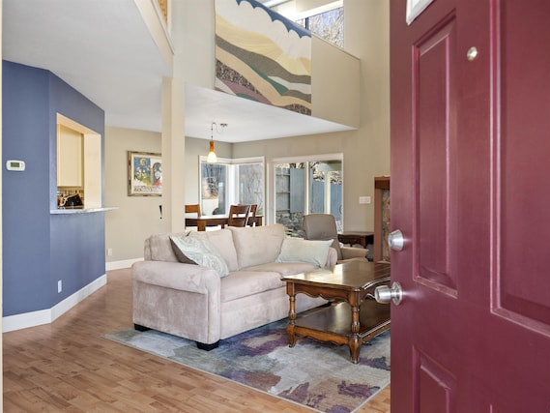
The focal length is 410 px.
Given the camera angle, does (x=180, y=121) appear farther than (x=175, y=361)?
Yes

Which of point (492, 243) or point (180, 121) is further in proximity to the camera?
point (180, 121)

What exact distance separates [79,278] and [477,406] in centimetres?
505

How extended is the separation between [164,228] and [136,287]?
787 millimetres

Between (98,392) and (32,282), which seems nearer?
(98,392)

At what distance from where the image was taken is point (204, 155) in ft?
27.8

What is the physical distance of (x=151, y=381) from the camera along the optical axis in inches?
106

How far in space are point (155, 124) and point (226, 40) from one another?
2.60 metres

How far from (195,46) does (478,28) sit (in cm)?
411

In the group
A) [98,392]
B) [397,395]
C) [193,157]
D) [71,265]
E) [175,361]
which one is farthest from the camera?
[193,157]

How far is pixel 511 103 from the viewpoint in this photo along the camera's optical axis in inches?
23.9

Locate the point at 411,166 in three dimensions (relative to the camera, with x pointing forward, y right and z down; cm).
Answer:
(95, 32, -9)

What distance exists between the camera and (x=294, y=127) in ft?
23.0

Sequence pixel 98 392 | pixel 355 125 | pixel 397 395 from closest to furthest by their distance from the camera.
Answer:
pixel 397 395, pixel 98 392, pixel 355 125

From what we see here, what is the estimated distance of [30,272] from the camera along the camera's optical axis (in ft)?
13.2

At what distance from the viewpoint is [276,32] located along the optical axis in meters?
5.37

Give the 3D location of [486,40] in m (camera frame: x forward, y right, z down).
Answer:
(0.66, 0.34, -0.27)

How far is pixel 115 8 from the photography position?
2.77 m

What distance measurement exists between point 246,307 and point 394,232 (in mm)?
2642

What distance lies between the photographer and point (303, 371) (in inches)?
109

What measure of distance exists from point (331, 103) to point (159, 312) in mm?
4330

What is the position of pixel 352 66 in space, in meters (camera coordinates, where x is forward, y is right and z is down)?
(6.93, 1.31, -2.37)

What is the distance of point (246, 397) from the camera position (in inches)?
96.3
